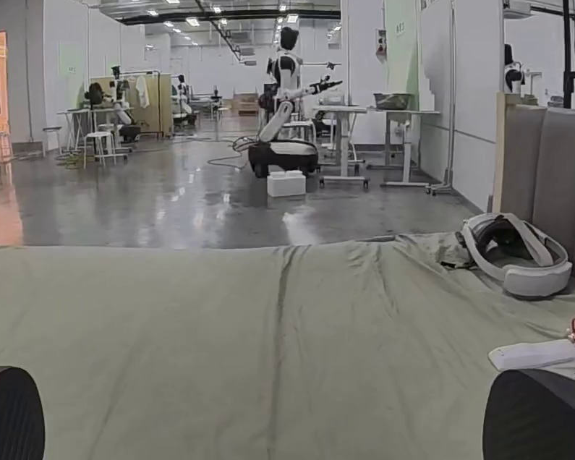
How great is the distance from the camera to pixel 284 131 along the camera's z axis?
4519 mm

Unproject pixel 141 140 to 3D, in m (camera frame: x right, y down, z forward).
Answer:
(-2.560, -1.538, 6.785)

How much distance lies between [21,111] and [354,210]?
6.09 m

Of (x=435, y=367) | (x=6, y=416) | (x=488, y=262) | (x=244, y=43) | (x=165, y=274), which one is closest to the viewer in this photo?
(x=6, y=416)

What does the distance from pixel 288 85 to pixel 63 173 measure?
3089 millimetres

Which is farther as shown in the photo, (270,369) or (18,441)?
(270,369)

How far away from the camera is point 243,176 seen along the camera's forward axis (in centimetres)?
436.2

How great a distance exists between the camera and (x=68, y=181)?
4.33 m

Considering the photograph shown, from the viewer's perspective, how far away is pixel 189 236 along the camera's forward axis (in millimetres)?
2670

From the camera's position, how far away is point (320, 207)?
3.27 m

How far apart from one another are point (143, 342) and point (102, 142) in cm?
549.9

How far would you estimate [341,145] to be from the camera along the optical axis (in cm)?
411.1

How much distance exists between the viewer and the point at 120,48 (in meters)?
6.57

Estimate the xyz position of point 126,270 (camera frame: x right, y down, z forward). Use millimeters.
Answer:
(-355, 96, 870)

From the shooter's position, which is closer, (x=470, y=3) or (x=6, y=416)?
(x=6, y=416)

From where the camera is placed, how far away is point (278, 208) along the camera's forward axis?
3.24 metres

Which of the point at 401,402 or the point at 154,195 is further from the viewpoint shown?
the point at 154,195

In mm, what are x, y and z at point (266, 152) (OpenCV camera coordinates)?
(-210, -777, 4108)

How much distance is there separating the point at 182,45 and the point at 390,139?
4.23 metres

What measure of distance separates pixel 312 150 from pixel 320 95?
77.0 cm

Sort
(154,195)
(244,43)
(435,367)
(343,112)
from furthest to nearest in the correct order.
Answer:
(244,43), (343,112), (154,195), (435,367)

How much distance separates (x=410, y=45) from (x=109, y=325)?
3.78m

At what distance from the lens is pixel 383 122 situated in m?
5.08
